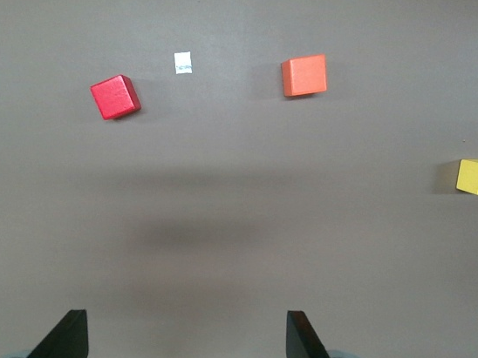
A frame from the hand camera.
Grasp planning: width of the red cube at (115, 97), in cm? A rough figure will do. About 6 centimeters.
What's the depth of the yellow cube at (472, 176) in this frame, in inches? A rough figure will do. About 21 inches.
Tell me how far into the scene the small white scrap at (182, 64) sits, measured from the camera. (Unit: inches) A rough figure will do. About 20 inches.
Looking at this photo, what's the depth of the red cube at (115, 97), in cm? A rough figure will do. About 47 centimeters.
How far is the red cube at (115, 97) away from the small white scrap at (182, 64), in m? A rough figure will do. About 0.11 meters.
